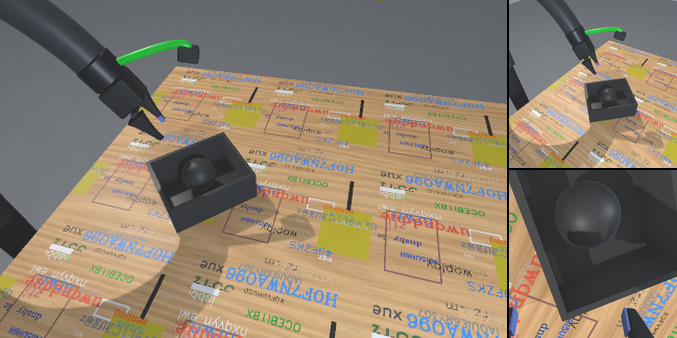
Q1. What's the distance between the ball at (587, 214) and the spot at (643, 177), in cm?
A1. Approximately 9.8 centimetres

Q2. Depth check: which is nearer the camera, the ball at (587, 214) or the bin at (622, 259)?
A2. The ball

Q3. Straight-line distance, the spot at (662, 229) to the bin at (622, 259), in cm?
A3. Approximately 6.2 centimetres

Q4. Q: distance between the spot at (587, 303) and the spot at (547, 304), in cm?
A4. Approximately 7.9 centimetres

